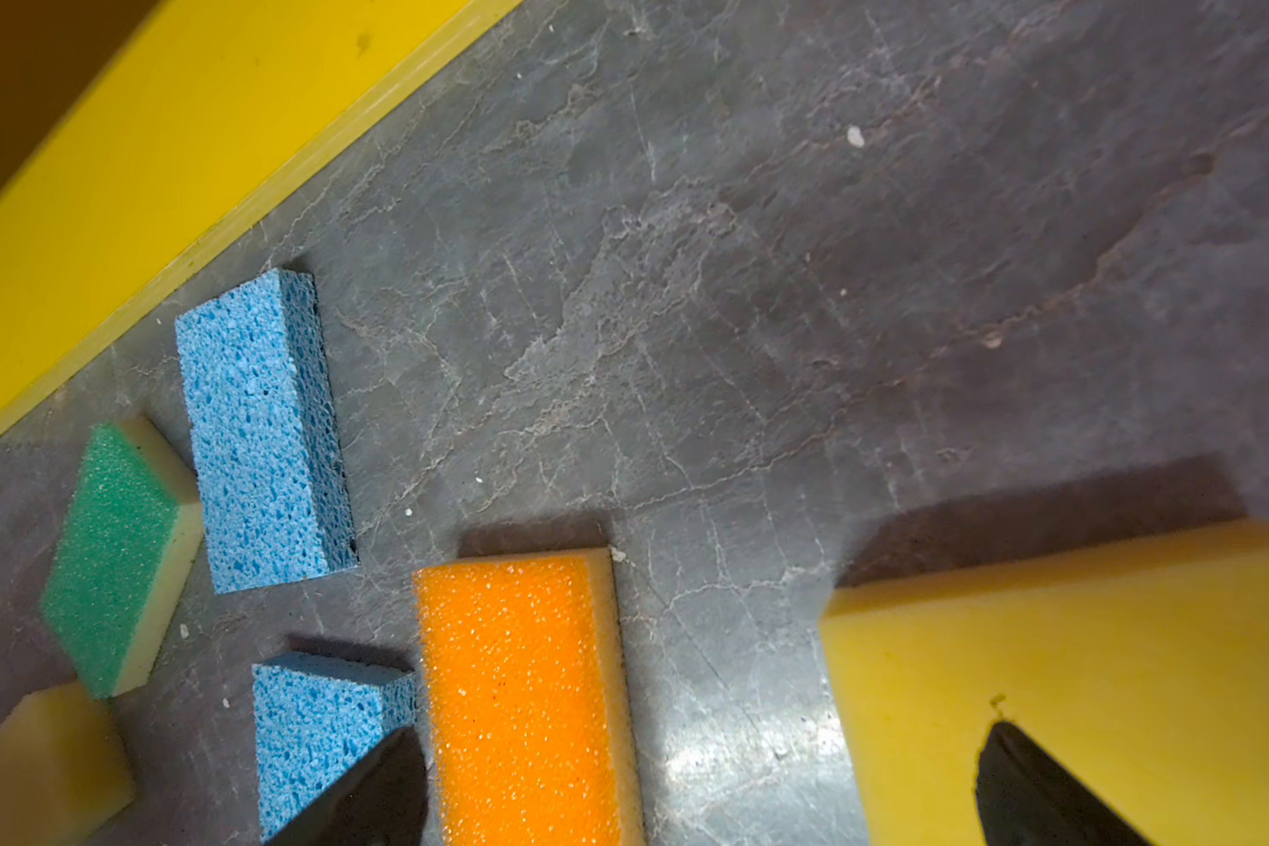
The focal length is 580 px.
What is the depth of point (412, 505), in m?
0.23
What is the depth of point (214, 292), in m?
0.27
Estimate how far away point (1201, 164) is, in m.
0.13
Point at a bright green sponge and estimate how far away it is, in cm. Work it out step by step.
Pixel: (132, 537)
Endpoints: (87, 688), (160, 435)
Apparent size = √((160 - 87)² + (688 - 435)²) = 263 px
Physical size ≈ 12.4 cm
Distance from the camera = focal length × physical size / apparent size = 580 × 12.4 / 263 = 27.3 cm
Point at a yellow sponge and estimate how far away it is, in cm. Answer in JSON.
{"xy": [46, 778], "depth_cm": 29.6}
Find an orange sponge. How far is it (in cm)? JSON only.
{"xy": [519, 618], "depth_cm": 18.5}
